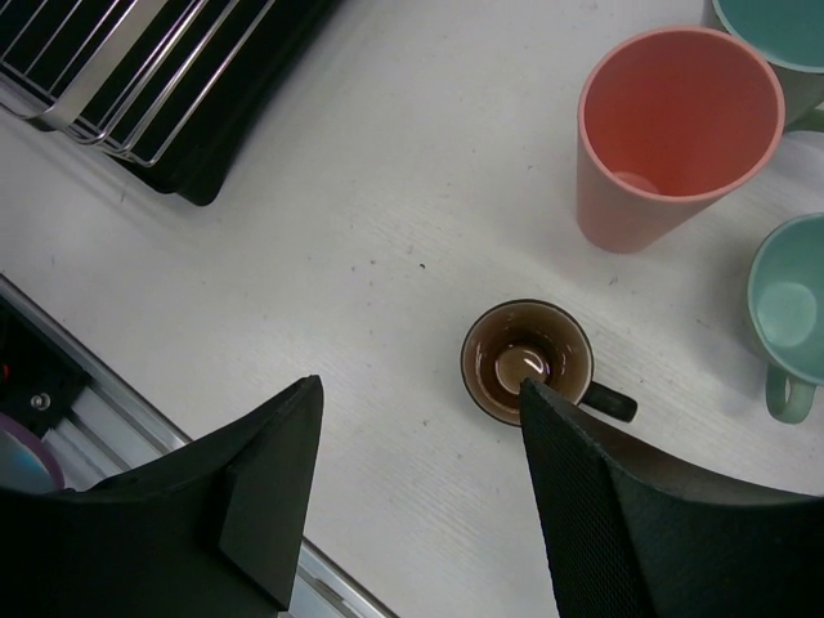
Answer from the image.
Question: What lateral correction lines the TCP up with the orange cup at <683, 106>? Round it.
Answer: Right by 5 in

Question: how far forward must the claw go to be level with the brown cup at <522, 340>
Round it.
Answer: 5 in

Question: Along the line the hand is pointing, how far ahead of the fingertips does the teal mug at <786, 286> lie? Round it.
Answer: 5 in

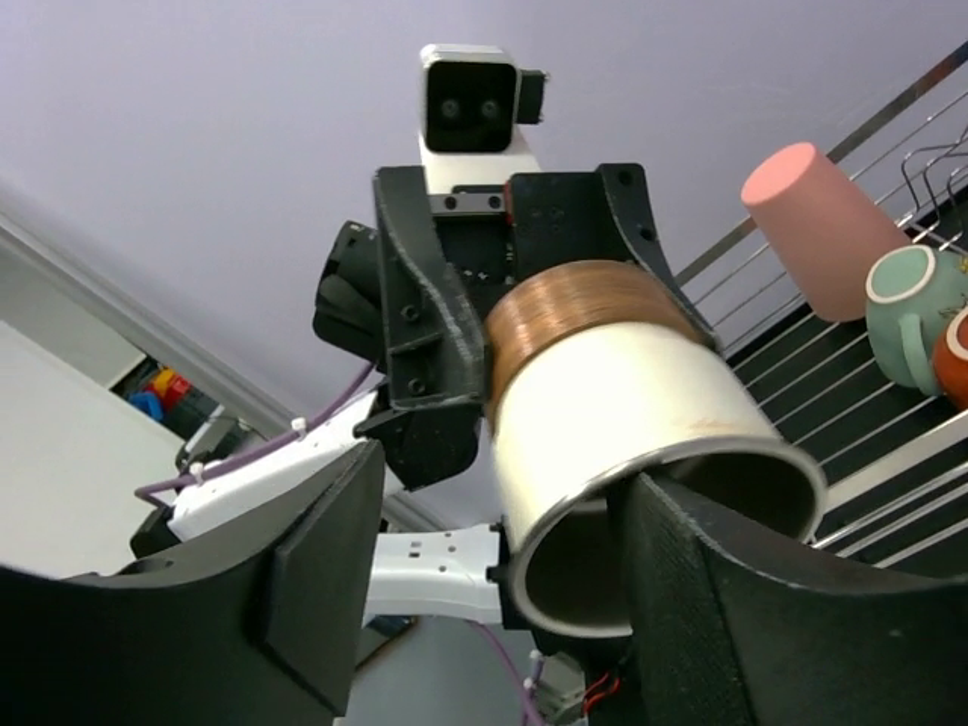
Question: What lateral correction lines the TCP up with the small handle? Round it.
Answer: Right by 10 in

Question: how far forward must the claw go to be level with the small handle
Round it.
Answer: 6 in

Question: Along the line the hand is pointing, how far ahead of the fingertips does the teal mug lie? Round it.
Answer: 8 in

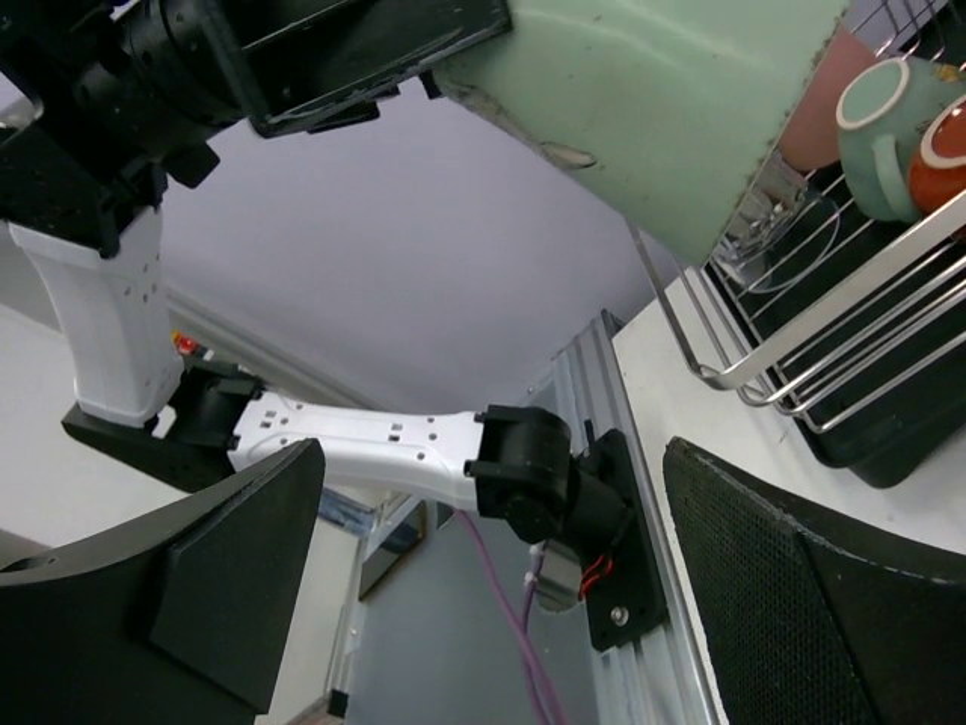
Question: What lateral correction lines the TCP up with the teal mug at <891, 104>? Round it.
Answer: Right by 9 in

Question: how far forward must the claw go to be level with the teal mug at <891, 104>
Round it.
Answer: 9 in

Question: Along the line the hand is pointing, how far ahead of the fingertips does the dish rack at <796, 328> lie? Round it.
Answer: 4 in

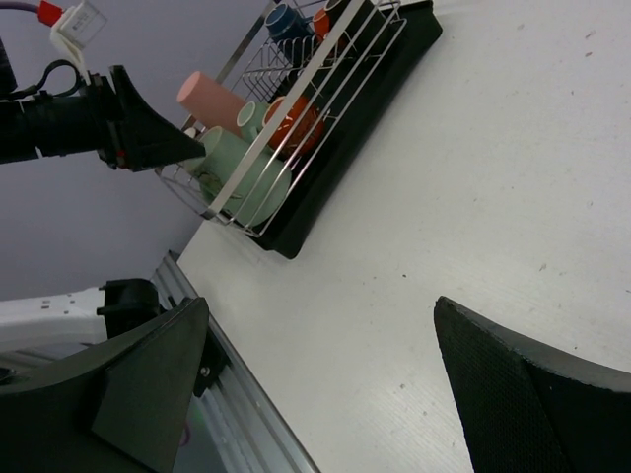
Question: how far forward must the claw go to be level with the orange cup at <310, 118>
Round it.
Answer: 15 in

